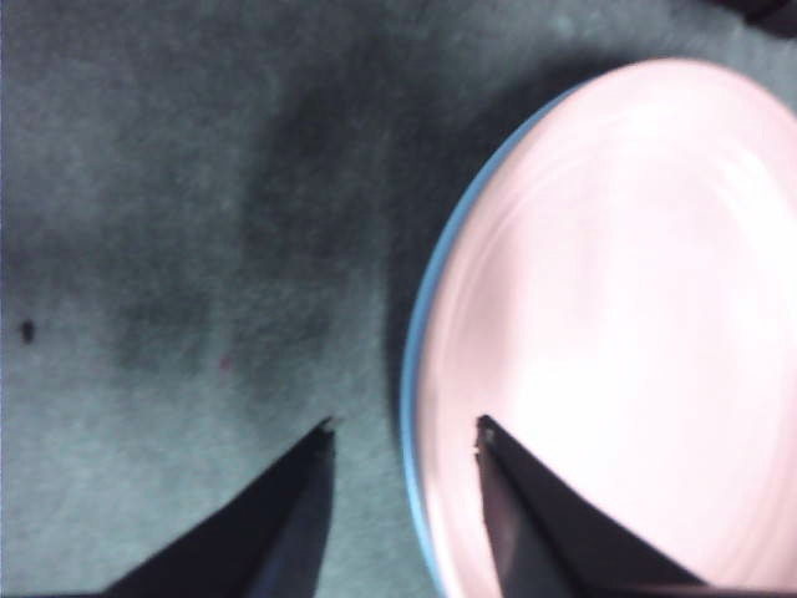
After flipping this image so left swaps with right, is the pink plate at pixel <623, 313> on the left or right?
left

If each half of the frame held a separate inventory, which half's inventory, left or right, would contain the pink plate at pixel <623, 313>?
right

